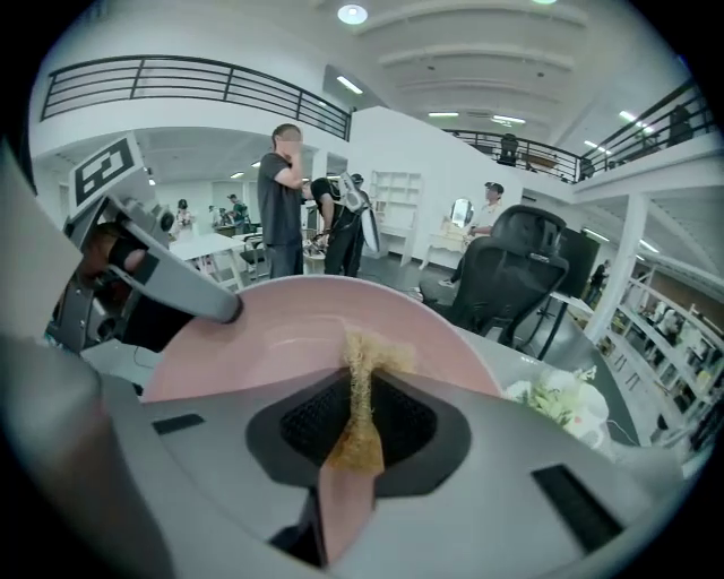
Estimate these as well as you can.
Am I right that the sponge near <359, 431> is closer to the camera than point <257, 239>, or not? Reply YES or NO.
YES
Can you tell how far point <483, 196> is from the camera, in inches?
around 97.4 in
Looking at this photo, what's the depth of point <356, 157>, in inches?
around 129.1 in
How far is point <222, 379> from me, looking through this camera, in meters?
around 0.100 m
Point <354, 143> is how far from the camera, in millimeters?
around 3176 mm
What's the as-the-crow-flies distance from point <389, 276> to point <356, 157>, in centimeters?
around 279.6 cm
